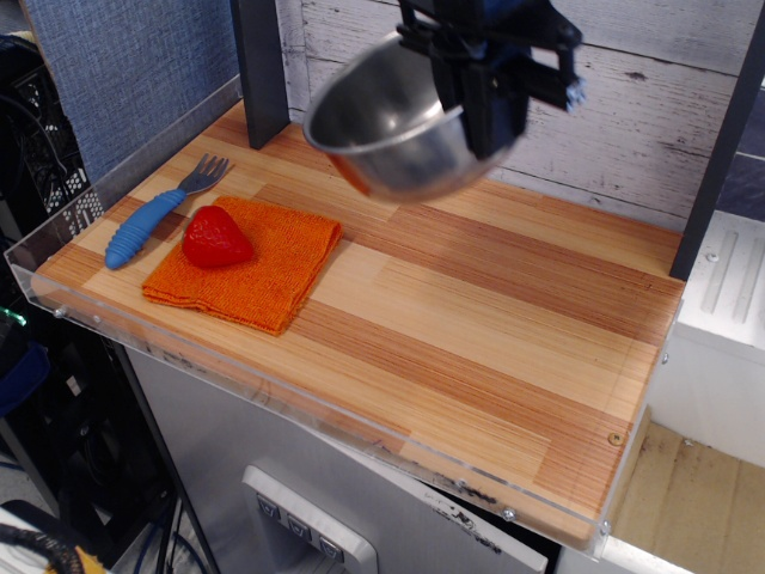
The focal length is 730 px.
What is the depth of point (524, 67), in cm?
29.3
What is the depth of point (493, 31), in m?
0.282
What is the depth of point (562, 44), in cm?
26.6
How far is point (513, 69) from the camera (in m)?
0.294
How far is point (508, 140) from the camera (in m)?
0.335
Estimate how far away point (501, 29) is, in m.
0.282
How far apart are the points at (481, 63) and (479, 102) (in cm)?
1.8
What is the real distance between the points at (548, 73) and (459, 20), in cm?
4.1
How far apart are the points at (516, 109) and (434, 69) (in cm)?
4.2
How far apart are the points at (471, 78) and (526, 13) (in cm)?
3.3
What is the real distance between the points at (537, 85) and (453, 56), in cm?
4.2
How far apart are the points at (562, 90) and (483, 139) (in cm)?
5.4
